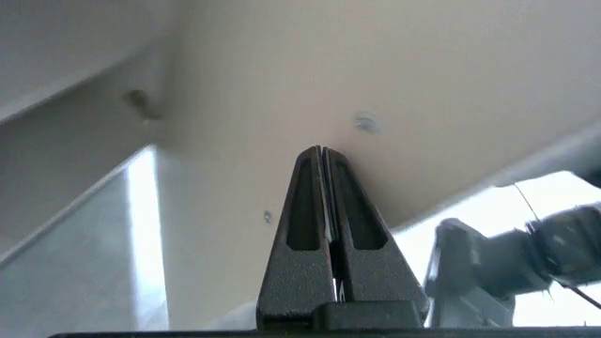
Work out how far the spot at pixel (124, 87) is from the camera's viewpoint. Answer: 0.536 metres or so.
What distance is the spot at pixel (25, 42) from the camera at? Answer: Maybe 0.253 metres.
For this image, is the spot at pixel (56, 314) less than 1 metre away from the camera? True or false? Answer: True.
How far is the spot at pixel (115, 127) from the spot at pixel (56, 314)? Answer: Somewhere around 0.366 metres.
Along the viewing direction, how far away is the spot at pixel (100, 108)? Answer: Maybe 0.610 metres.
Compute the depth of the spot at pixel (49, 300) in camera coordinates. Answer: The camera is 0.553 metres from the spot at pixel (49, 300).
Can you tell how far the spot at pixel (115, 127) is from the camera? Answer: Approximately 0.625 metres.
What's the depth to the spot at pixel (52, 133)? Answer: I'd say 0.558 metres.
